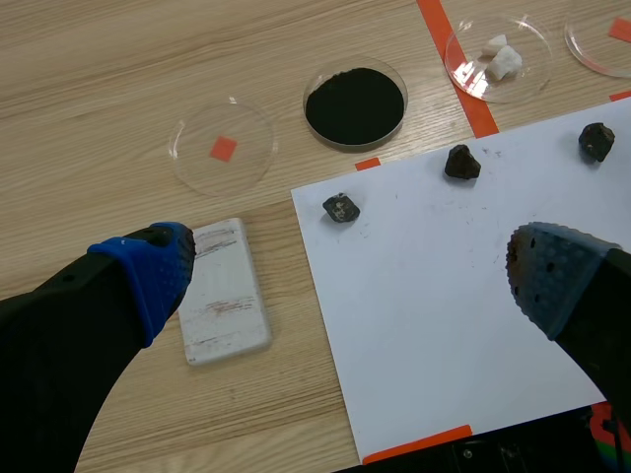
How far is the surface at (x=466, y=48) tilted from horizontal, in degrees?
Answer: 0°
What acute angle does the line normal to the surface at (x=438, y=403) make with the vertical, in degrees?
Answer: 0°
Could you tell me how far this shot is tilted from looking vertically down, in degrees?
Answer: 18°
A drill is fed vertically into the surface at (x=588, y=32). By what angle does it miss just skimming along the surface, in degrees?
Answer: 90°
